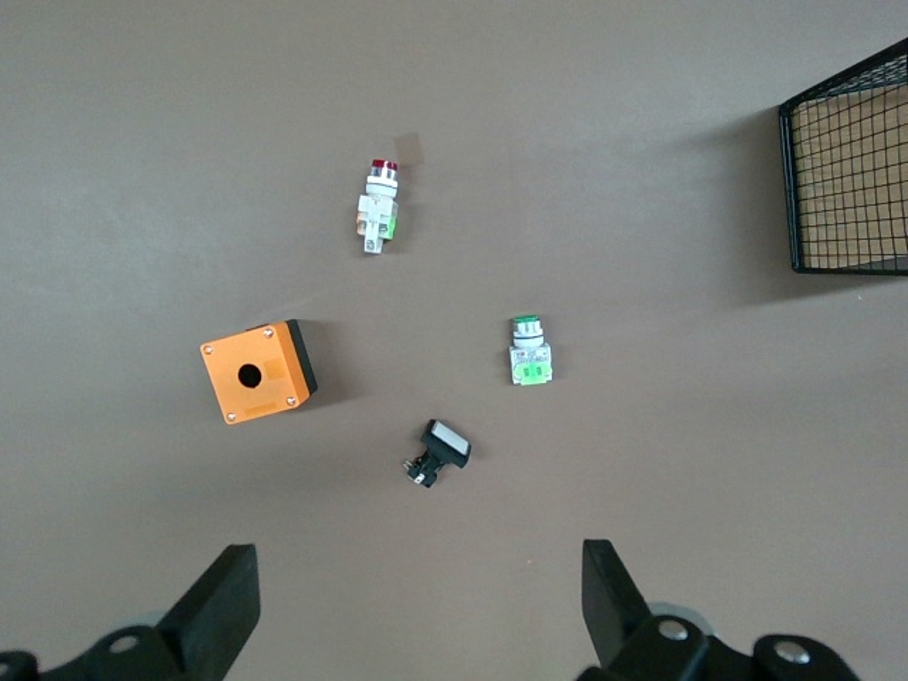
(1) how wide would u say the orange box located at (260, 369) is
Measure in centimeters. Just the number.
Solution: 8.7
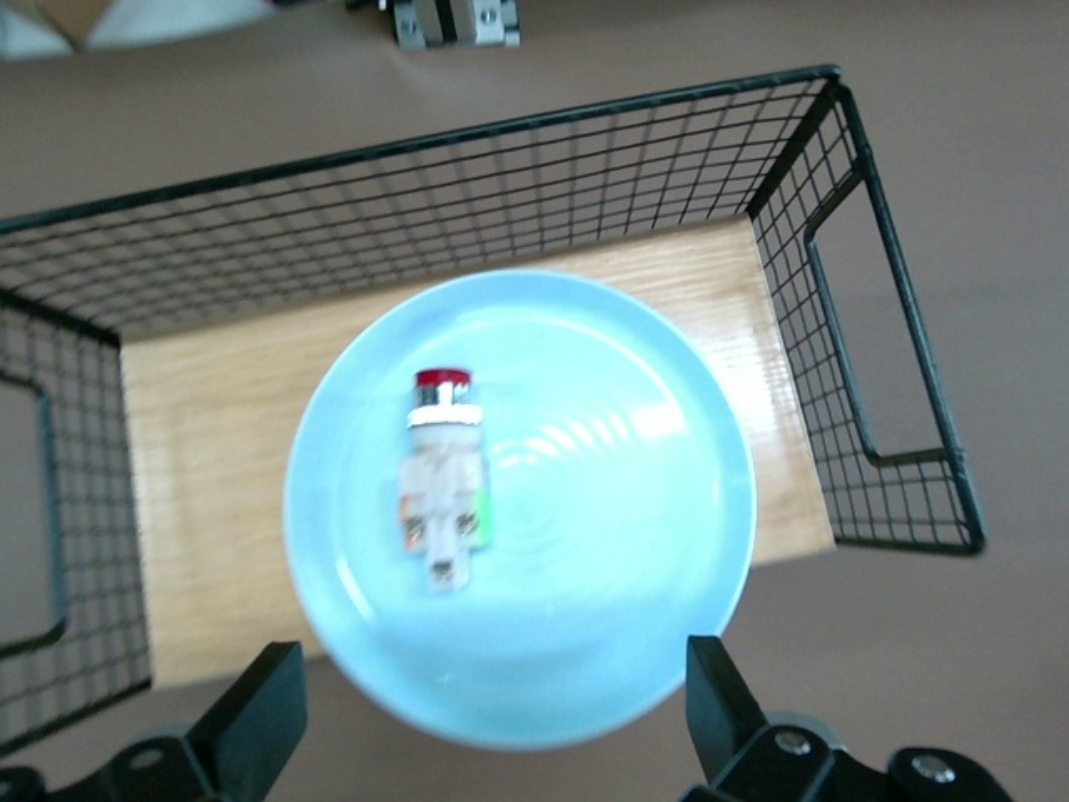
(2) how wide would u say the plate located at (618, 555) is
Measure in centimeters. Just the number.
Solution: 18.9
